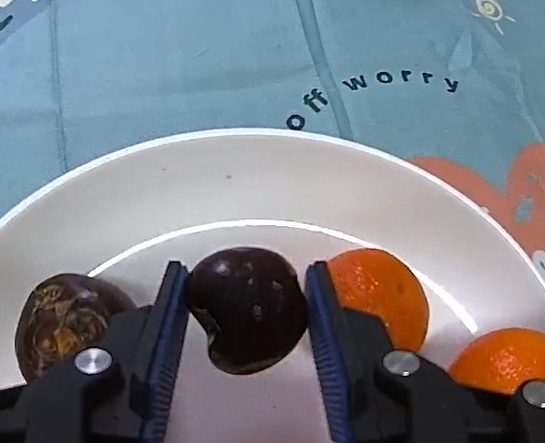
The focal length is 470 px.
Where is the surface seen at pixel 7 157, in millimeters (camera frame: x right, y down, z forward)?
(-119, -26, 186)

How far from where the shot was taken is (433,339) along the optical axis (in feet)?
0.596

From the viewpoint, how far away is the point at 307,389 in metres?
0.167

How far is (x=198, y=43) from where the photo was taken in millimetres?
235

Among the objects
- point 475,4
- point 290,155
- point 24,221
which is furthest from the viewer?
point 475,4

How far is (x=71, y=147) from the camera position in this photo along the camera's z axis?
0.194 metres

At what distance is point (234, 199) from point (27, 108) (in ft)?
0.373

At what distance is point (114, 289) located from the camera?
144mm

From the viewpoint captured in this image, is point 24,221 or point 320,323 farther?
point 24,221

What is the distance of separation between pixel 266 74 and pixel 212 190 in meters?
0.089

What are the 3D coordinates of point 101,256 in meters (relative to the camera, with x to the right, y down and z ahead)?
(-0.060, 0.014, 0.160)

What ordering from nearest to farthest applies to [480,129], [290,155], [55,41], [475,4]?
[290,155] < [55,41] < [480,129] < [475,4]

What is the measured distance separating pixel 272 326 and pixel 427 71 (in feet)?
0.663

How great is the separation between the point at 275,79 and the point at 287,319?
15.3 cm

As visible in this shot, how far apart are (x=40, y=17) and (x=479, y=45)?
0.899 ft

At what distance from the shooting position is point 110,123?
0.666 feet

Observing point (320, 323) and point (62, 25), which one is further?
point (62, 25)

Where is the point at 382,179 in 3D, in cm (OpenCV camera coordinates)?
(4.4, -1.6, 18.2)

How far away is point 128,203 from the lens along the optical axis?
0.163 meters

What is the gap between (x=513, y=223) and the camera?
22.0 cm

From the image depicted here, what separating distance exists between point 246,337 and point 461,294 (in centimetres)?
11.2

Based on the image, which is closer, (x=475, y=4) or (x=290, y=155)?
(x=290, y=155)

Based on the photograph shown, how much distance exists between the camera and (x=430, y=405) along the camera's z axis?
7.3 cm
